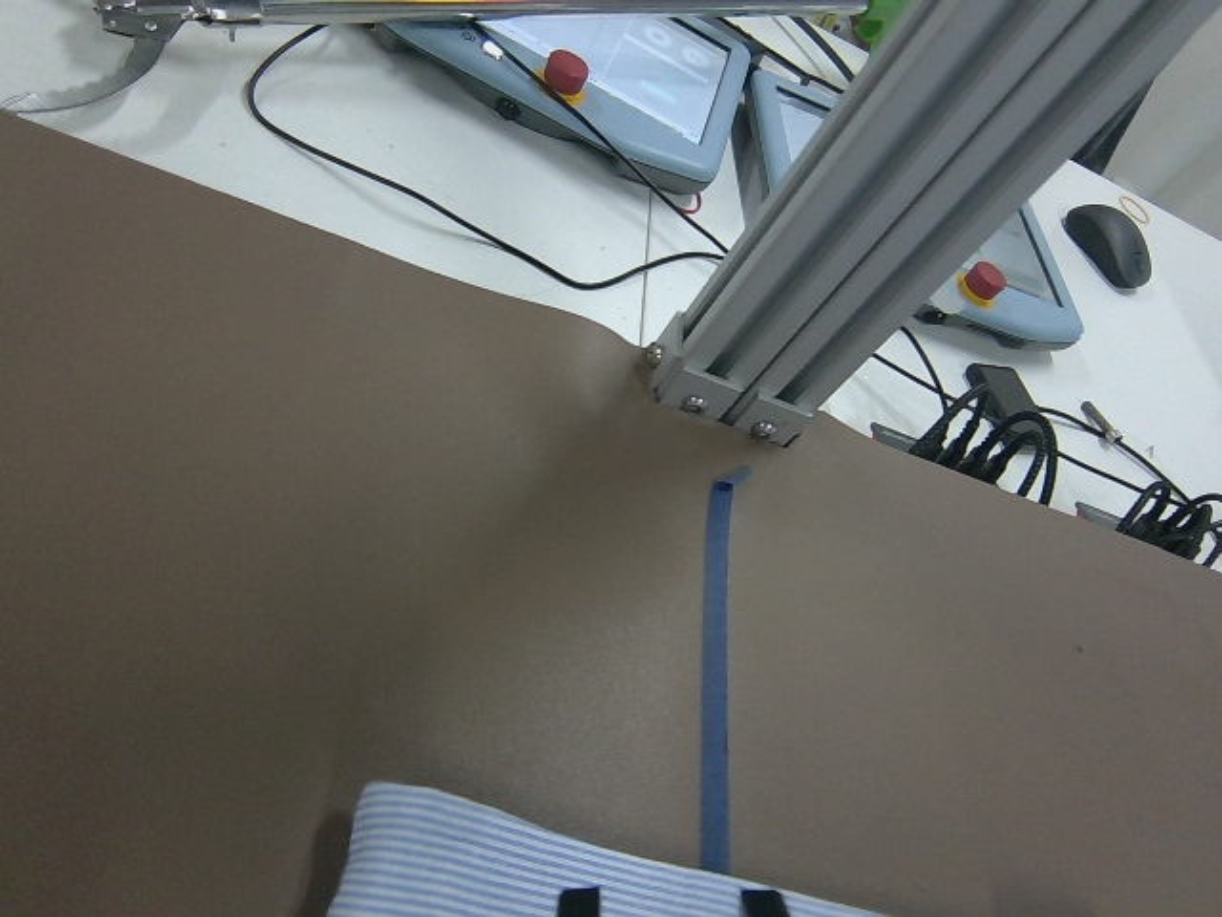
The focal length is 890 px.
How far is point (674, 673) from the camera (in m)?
0.291
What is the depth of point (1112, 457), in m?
0.681
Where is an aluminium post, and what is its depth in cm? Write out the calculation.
Position in the image: (917, 213)
Opposite edges: (842, 104), (983, 244)
Apparent span = √((983 − 842)² + (244 − 104)²) = 199 px
Actual span ≈ 6.5 cm
Distance from the camera = focal length × actual span / apparent span = 890 × 6.5 / 199 = 29.1 cm
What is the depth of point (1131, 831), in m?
0.338
